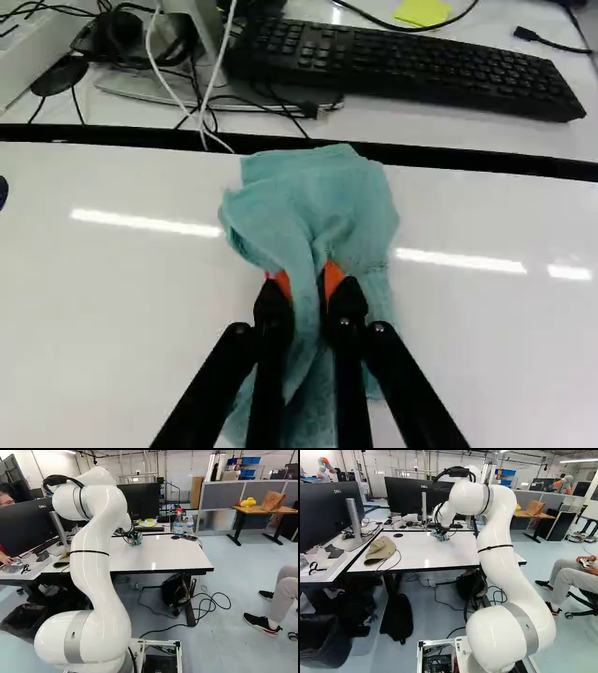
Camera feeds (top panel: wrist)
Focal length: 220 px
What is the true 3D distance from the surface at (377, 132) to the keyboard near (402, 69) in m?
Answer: Estimated: 0.081 m.
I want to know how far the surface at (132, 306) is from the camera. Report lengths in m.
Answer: It's 0.203 m away.
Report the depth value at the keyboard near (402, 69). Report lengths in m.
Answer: 0.271 m.
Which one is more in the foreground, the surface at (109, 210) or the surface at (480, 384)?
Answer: The surface at (480, 384) is the nearer one.
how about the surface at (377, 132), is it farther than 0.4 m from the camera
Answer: nope
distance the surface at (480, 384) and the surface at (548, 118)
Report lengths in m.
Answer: They're about 0.326 m apart.
